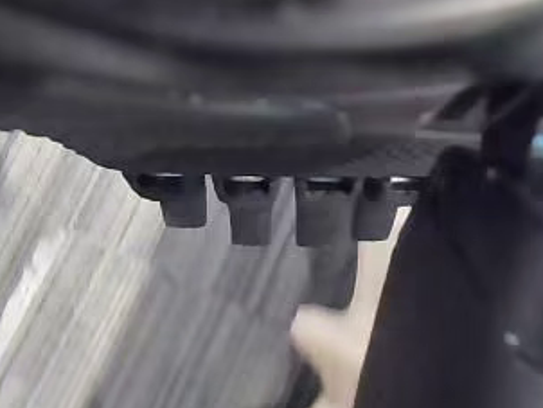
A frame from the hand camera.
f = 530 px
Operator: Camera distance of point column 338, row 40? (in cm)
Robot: 5
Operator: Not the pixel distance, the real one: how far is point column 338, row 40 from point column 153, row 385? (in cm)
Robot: 60
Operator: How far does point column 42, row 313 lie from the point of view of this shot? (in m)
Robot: 0.55
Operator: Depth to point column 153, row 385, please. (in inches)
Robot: 23
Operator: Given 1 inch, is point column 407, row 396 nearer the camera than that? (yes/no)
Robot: No.
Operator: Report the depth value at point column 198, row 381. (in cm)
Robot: 62
